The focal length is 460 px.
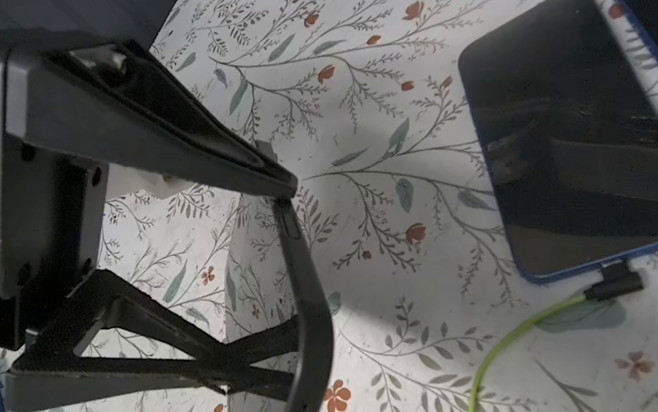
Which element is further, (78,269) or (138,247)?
(138,247)

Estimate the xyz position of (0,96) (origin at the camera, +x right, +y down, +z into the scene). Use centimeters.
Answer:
(-7.6, -2.3, 10.7)

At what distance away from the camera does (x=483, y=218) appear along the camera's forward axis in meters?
0.24

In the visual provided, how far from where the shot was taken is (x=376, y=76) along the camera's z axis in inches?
13.27

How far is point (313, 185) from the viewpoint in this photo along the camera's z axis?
1.048ft

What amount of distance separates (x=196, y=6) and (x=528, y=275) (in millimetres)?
508

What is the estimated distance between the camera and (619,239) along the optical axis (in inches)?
7.62

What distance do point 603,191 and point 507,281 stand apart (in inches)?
2.10

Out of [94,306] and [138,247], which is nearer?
[94,306]

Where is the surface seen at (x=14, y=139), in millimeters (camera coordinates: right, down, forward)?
(-80, -15, 116)

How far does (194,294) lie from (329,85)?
0.18 metres

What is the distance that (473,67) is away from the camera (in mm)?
281

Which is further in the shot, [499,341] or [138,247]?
[138,247]

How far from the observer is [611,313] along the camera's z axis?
0.616 feet

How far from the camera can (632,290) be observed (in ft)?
0.61

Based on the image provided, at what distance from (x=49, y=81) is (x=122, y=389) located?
9.7 centimetres

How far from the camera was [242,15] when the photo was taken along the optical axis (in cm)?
49.9

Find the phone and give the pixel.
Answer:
(310,326)
